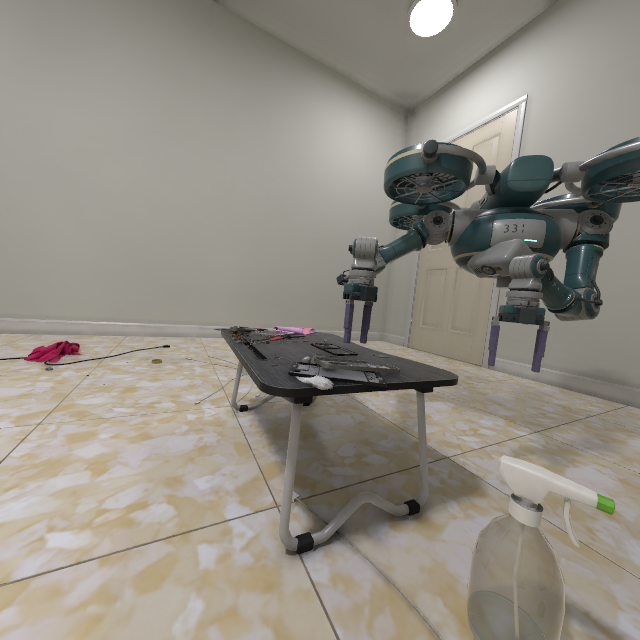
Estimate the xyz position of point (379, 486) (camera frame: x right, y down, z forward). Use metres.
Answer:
(0.134, 0.375, 0.610)

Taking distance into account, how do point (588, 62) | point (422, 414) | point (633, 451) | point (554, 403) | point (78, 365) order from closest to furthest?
1. point (422, 414)
2. point (633, 451)
3. point (78, 365)
4. point (554, 403)
5. point (588, 62)

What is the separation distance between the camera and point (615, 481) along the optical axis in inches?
28.41

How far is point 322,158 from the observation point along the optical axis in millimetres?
2622

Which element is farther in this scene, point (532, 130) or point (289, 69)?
point (289, 69)

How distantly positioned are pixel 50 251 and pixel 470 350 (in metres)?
3.167

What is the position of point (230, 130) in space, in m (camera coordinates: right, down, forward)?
(-0.734, -1.554, 2.221)

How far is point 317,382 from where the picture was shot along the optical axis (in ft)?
1.234

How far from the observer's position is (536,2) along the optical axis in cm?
187.7

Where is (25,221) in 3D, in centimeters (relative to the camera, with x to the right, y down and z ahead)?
(-187.9, -62.8, 172.7)

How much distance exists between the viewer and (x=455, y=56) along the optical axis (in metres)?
2.328

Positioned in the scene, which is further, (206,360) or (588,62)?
(588,62)

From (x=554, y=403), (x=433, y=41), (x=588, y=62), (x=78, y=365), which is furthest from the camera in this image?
(x=433, y=41)

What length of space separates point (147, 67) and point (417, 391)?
9.109 ft

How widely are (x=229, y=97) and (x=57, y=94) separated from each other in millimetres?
1112

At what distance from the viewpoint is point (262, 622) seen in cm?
33.5

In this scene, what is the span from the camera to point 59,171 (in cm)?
177.5

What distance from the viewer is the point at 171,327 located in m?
2.162

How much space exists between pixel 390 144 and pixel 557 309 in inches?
117.83

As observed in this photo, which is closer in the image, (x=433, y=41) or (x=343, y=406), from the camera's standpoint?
(x=343, y=406)

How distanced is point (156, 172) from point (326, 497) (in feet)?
7.902

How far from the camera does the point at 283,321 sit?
8.578 ft

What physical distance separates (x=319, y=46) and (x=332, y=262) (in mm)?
1845
